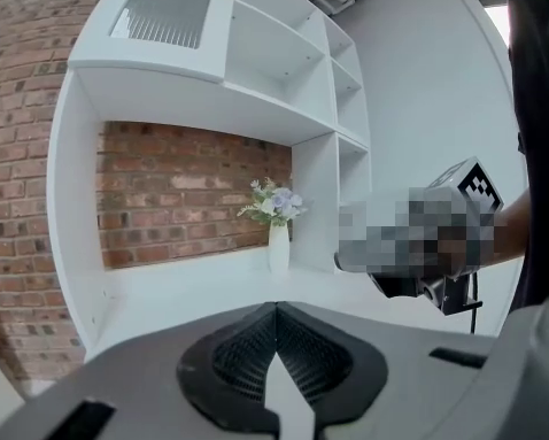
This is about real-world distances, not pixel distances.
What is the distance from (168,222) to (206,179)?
202 millimetres

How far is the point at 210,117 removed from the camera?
1.441ft

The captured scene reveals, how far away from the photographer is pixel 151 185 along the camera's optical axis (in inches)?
19.19

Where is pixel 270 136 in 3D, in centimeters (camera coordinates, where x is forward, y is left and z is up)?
(61.5, 1.5, 31.7)

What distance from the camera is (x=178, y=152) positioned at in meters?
0.53

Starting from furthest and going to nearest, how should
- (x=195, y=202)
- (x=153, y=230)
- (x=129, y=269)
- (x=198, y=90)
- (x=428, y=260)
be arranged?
(x=195, y=202) > (x=153, y=230) > (x=129, y=269) > (x=198, y=90) > (x=428, y=260)

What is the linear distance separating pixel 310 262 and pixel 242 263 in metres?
0.27

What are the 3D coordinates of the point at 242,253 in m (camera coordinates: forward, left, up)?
(0.632, 0.117, -0.124)

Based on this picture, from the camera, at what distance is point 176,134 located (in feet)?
1.69

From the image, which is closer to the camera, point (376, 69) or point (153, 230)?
point (153, 230)

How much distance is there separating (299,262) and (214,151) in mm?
568

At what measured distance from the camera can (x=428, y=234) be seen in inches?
5.16

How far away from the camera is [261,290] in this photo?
0.50 meters

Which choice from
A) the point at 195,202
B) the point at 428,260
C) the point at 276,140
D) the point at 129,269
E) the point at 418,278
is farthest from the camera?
the point at 276,140

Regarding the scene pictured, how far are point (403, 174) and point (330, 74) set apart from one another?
50.7 centimetres

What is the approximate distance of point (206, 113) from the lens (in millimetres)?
410

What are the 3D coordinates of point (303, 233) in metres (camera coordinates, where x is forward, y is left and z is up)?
(0.704, -0.120, -0.057)

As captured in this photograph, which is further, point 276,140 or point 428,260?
point 276,140

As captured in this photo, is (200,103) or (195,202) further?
(195,202)

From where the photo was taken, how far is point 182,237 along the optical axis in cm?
56.5

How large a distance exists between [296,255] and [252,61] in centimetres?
83.1

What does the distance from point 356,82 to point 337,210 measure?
649mm

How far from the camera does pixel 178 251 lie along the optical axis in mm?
560
